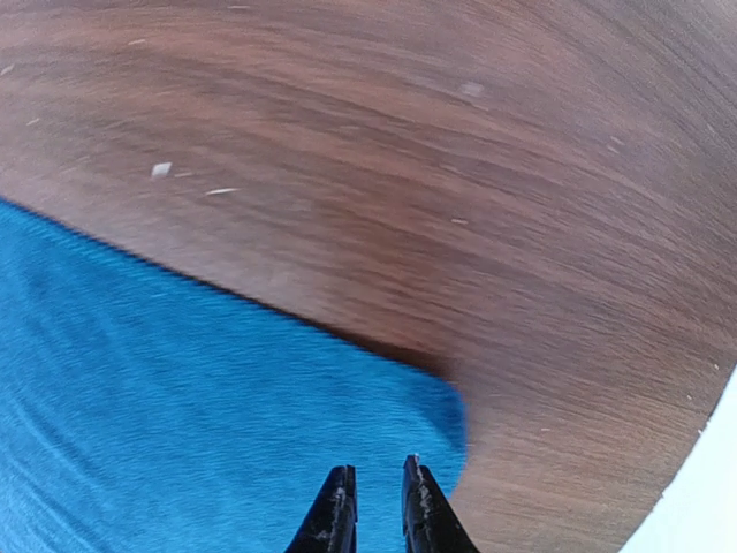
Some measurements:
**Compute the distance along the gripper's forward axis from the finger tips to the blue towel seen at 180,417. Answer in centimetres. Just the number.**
2.9

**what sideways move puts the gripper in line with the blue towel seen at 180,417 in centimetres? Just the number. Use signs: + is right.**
-7.2

